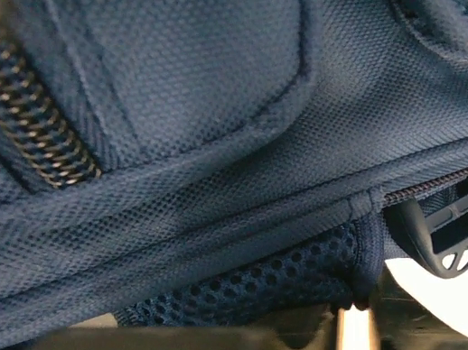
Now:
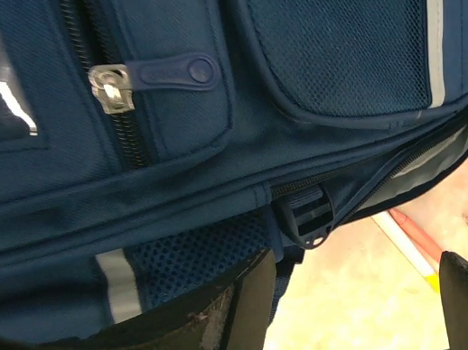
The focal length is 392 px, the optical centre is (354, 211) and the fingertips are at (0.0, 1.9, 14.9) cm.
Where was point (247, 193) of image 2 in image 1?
[336, 208]
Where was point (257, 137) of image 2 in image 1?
[363, 92]
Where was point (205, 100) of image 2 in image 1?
[241, 8]
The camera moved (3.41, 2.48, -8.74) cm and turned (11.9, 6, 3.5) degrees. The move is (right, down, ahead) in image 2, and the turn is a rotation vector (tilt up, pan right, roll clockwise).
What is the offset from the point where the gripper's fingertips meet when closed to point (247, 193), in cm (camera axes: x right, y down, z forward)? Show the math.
Match in image 1: (336, 208)
Lens distortion: small
Without the rotation = (336, 208) rotated by (-11.9, -6, -3.5) degrees = (296, 293)
Disparity in y = 293 − 193 = 100 px
Pixels from centre = 293 − 211 = 82 px
Depth = (focal length × move down − pixels from centre × move ahead) ÷ disparity = (392 × 2.48 − 82 × (-8.74)) ÷ 100 = (972.16 − (-716.68)) ÷ 100 = 1688.84 ÷ 100 = 16.9 cm
Right of the camera = (x − centre x) × depth ÷ focal length = (247 − 354) × 16.9 ÷ 392 = -4.6 cm
Down from the camera = (y − centre y) × depth ÷ focal length = (193 − 211) × 16.9 ÷ 392 = -0.8 cm
Offset = (right, down, depth) − fingertips = (-4.6, -0.8, 16.9) − (0.0, 1.9, 14.9) = (-4.6, -2.7, 2.0) cm
Between the fingers? no
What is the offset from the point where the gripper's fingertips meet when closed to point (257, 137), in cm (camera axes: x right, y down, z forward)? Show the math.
Match in image 1: (363, 92)
Lens distortion: small
Without the rotation = (363, 92) rotated by (-11.9, -6, -3.5) degrees = (318, 177)
Disparity in x = 318 − 257 = 61 px
Pixels from centre = 318 − 354 = -36 px
Depth = (focal length × move right − pixels from centre × move ahead) ÷ disparity = (392 × 3.41 − (-36) × (-8.74)) ÷ 61 = (1336.72 − 314.64) ÷ 61 = 1022.08 ÷ 61 = 16.8 cm
Right of the camera = (x − centre x) × depth ÷ focal length = (257 − 354) × 16.8 ÷ 392 = -4.2 cm
Down from the camera = (y − centre y) × depth ÷ focal length = (137 − 211) × 16.8 ÷ 392 = -3.2 cm
Offset = (right, down, depth) − fingertips = (-4.2, -3.2, 16.8) − (0.0, 1.9, 14.9) = (-4.2, -5.1, 1.9) cm
Between the fingers? no
